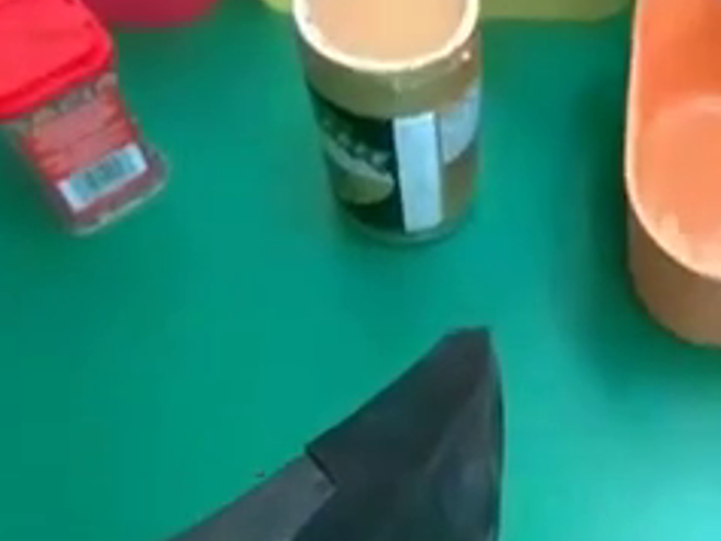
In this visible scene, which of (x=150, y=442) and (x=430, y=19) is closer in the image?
(x=430, y=19)

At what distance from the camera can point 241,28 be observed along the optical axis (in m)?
0.456

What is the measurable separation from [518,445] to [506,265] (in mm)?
73

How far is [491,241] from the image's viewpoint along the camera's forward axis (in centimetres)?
39.1

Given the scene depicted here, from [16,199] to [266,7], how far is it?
0.440 feet

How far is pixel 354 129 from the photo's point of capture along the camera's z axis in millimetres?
326

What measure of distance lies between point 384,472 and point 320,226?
331mm

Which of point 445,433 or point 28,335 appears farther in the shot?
point 28,335

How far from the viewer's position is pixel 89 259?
0.405 m

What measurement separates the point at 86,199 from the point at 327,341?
0.345 feet

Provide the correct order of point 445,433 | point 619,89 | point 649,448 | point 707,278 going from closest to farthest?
1. point 445,433
2. point 707,278
3. point 649,448
4. point 619,89

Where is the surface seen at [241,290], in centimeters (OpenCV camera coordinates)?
(-4.3, 0.7, 39.2)

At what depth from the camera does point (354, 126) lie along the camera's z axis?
1.062 feet

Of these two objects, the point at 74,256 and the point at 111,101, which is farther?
the point at 74,256

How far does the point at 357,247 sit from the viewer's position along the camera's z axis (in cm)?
39.6

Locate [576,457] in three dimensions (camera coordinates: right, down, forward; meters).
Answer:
(0.077, 0.067, 0.345)

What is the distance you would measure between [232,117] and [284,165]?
35mm

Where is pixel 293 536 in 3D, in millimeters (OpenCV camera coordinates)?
(-4, 17, 65)

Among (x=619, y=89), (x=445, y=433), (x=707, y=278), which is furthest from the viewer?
(x=619, y=89)

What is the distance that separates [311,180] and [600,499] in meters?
0.172

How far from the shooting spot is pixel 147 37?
457mm

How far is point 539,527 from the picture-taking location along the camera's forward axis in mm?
336

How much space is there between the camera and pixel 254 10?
460 mm
